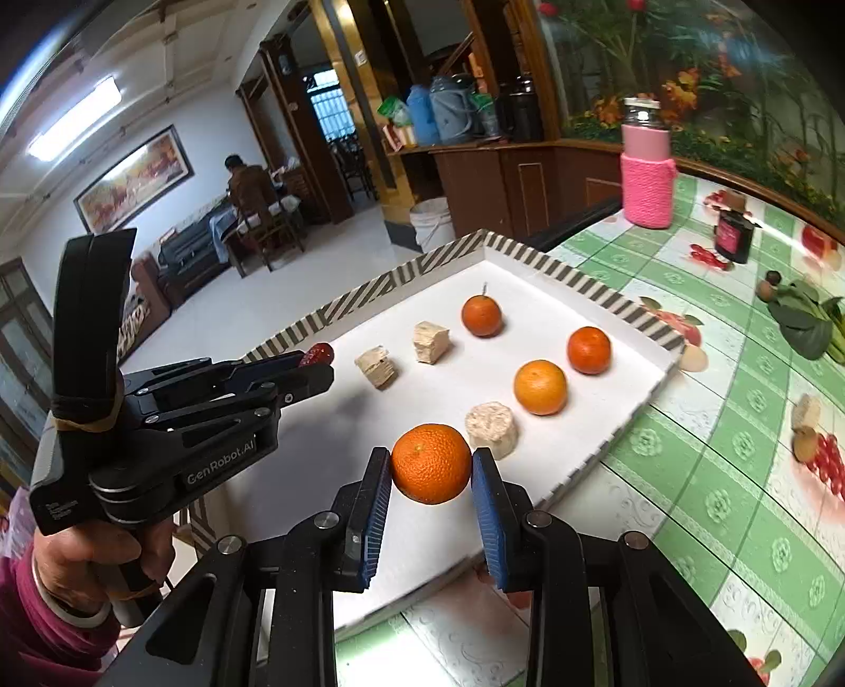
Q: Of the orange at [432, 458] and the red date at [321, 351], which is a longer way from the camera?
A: The red date.
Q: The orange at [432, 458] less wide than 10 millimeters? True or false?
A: False.
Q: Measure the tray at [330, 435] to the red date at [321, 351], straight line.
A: 63 millimeters.
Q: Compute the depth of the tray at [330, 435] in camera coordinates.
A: 220 millimeters.
